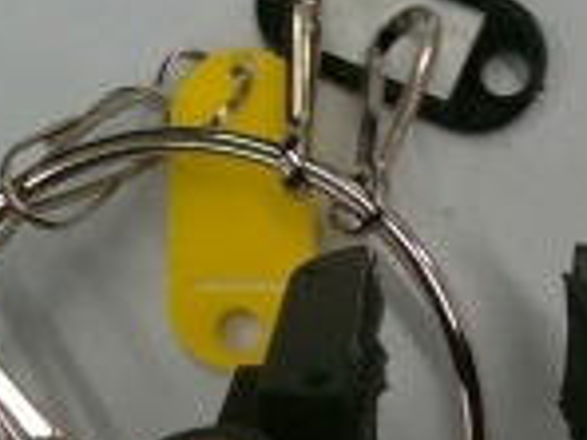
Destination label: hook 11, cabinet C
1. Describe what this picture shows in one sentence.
A large metal ring with wire clips holds a yellow tag and a black-framed tag over a pale grey surface, with dark gripper fingers in front.
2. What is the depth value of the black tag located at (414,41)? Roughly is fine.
Somewhere near 5 inches.
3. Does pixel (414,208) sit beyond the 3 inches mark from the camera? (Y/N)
Y.
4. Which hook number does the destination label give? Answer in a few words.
Hook 11
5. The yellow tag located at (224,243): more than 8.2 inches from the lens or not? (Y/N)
N.
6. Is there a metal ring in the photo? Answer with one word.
Yes
